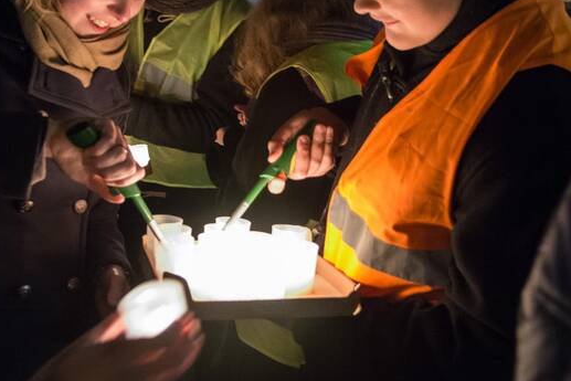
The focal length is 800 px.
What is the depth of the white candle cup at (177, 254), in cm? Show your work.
Endpoints: (185, 235), (186, 280)
Actual span ≈ 12.1 cm
Span in the image = sqrt((186 - 185)^2 + (280 - 235)^2) = 45 px
Distance = focal length * actual span / span in the image = 800 * 12.1 / 45 = 215.1 cm
